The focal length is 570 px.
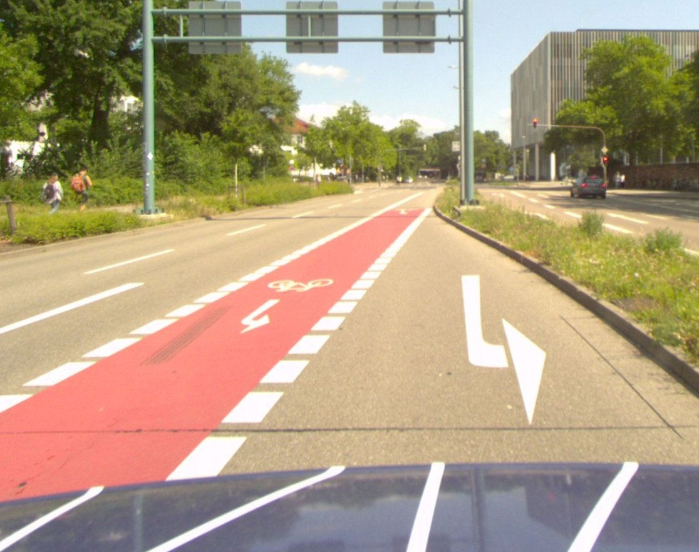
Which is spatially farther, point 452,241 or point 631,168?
point 631,168

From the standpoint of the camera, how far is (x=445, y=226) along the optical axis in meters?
17.2

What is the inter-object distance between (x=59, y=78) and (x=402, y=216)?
19246 millimetres

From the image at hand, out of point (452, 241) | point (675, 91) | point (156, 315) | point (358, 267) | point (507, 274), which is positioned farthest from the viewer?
point (675, 91)

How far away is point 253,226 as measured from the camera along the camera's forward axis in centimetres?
1954

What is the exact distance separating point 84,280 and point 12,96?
16.2ft

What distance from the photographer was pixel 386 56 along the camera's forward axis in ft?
60.6

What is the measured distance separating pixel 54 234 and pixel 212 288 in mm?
7478

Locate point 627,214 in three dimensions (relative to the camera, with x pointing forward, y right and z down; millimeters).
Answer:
(20778, 10870, -2274)

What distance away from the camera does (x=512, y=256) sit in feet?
31.6

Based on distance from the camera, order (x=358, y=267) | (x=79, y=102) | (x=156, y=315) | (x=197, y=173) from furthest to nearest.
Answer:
(x=197, y=173)
(x=79, y=102)
(x=358, y=267)
(x=156, y=315)

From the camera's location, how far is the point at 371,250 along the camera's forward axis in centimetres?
1246

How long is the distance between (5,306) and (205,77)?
2930 cm

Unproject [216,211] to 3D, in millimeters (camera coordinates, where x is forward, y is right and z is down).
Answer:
(23185, -4973, -2627)

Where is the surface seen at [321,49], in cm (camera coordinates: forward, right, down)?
(1870, -90, -765)

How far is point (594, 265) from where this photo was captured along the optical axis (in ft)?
23.6

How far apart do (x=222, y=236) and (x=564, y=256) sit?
10718mm

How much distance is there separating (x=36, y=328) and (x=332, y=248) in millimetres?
6660

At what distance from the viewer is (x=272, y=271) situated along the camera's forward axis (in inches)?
413

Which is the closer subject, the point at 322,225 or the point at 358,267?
the point at 358,267

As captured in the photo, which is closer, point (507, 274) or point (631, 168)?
point (507, 274)

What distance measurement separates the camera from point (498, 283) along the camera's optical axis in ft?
26.6

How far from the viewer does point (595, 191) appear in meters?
33.6
